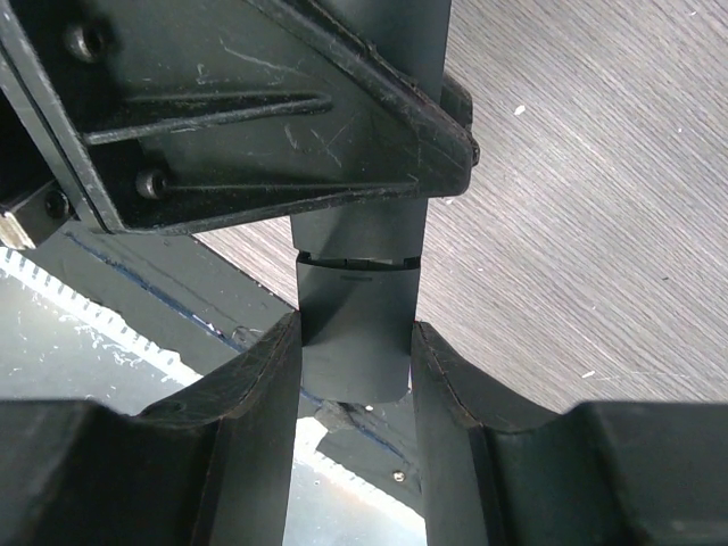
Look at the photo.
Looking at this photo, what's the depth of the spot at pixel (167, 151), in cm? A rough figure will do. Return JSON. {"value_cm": 10}
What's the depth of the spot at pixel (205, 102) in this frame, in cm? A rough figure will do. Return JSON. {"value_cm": 9}
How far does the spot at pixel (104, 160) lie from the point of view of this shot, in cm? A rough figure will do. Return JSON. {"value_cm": 9}
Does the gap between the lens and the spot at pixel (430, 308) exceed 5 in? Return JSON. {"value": true}
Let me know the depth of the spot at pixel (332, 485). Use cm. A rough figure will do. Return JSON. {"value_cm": 40}
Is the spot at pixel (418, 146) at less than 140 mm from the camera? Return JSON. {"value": true}
